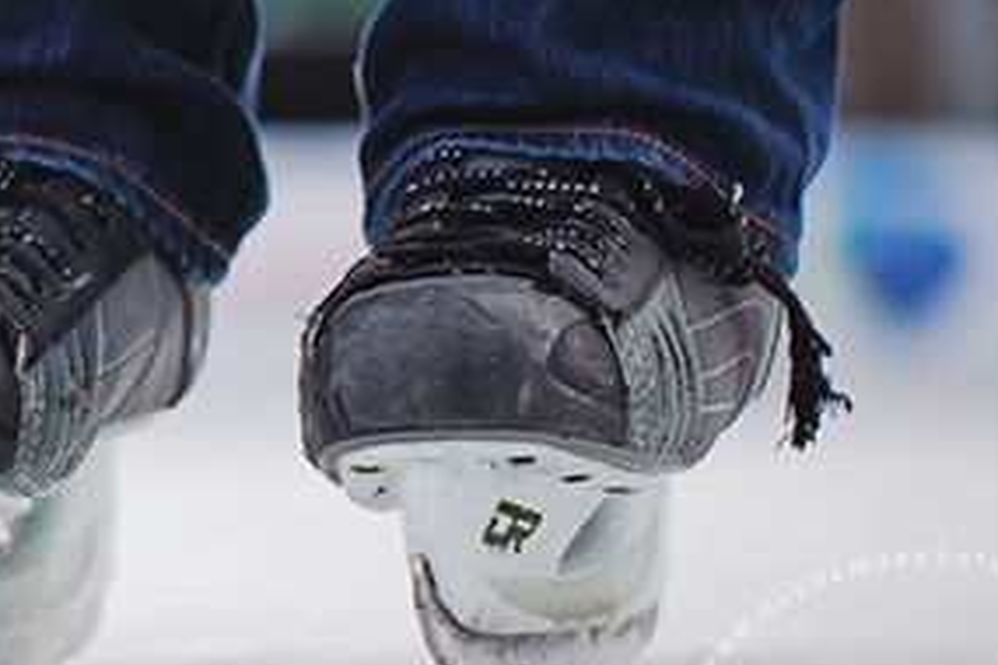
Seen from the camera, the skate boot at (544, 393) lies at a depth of 53.6 in.
